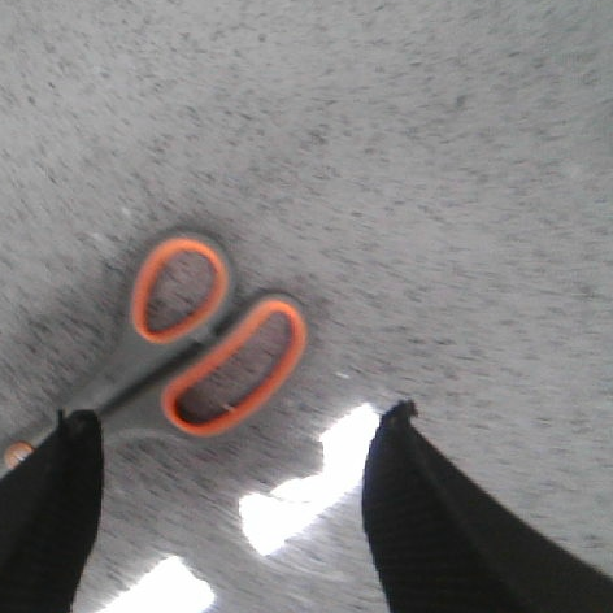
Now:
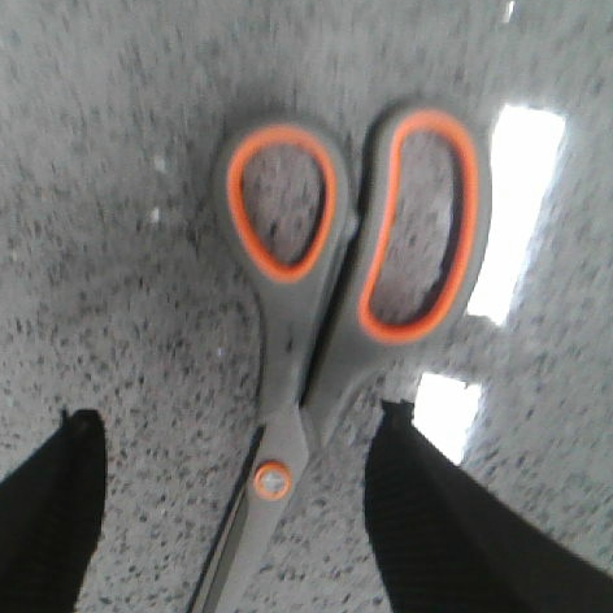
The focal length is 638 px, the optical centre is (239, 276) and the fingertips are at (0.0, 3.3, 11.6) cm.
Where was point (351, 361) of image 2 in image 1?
[140, 420]
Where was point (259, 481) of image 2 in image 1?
[10, 450]
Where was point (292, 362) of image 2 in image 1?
[103, 389]
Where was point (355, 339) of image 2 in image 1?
[151, 409]
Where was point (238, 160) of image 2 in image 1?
[173, 247]
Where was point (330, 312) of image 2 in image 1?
[149, 380]
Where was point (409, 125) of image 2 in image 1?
[279, 306]
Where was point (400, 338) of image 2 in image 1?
[177, 426]
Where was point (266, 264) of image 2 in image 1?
[138, 319]
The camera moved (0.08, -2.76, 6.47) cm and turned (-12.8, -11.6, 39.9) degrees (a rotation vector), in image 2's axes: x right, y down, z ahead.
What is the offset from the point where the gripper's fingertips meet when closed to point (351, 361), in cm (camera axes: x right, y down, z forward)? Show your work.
Same point in image 1: (140, 420)
Lens distortion: small
With the camera's turn undone = (140, 420) rotated by (12.8, 11.6, -39.9) degrees = (326, 272)
Shift in y = 272 - 361 = -89 px
Pixels from centre = 272 - 276 = -4 px
Depth = (focal length * move down - pixels from centre * move ahead) / shift = (638 * (-2.76) - (-4) * 6.47) / (-89) = (-1760.88 - (-25.88)) / (-89) = -1735 / (-89) = 19.5 cm
Right of the camera = (x - centre x) * depth / focal length = (351 - 239) * 19.5 / 638 = 3.4 cm
Down from the camera = (y - centre y) * depth / focal length = (361 - 276) * 19.5 / 638 = 2.6 cm
From the fingertips = (right, down, depth) - fingertips = (3.4, 2.6, 19.5) - (0.0, 3.3, 11.6) = (3.4, -0.7, 7.9) cm
Between the fingers? no
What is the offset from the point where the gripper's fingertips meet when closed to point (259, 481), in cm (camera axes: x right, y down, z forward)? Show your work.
Same point in image 1: (10, 450)
Lens distortion: small
With the camera's turn undone = (10, 450) rotated by (12.8, 11.6, -39.9) degrees = (250, 366)
Shift in y = 366 - 481 = -115 px
Pixels from centre = 366 - 276 = 90 px
Depth = (focal length * move down - pixels from centre * move ahead) / shift = (638 * (-2.76) - 90 * 6.47) / (-115) = (-1760.88 - 582.3) / (-115) = -2343.18 / (-115) = 20.4 cm
Right of the camera = (x - centre x) * depth / focal length = (259 - 239) * 20.4 / 638 = 0.6 cm
Down from the camera = (y - centre y) * depth / focal length = (481 - 276) * 20.4 / 638 = 6.6 cm
From the fingertips = (right, down, depth) - fingertips = (0.6, 6.6, 20.4) - (0.0, 3.3, 11.6) = (0.6, 3.3, 8.8) cm
Between the fingers? no
